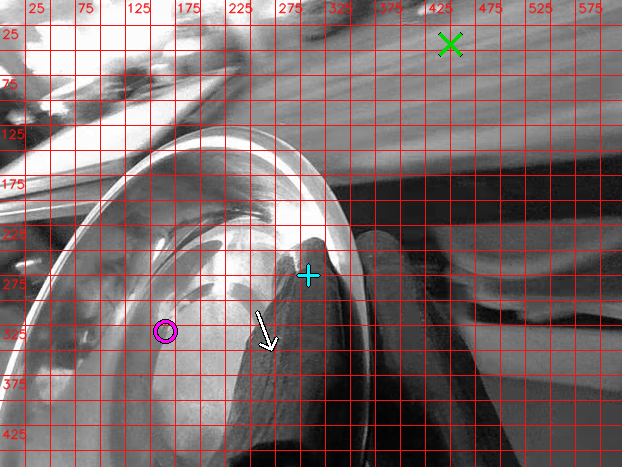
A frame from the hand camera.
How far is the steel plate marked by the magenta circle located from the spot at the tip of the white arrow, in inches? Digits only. 4.8
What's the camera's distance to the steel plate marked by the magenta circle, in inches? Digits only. 6.6
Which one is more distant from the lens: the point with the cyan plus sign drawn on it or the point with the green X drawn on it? point with the green X drawn on it
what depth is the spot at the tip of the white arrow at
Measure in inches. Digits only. 2.4
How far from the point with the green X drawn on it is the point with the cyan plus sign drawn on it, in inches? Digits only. 16.3
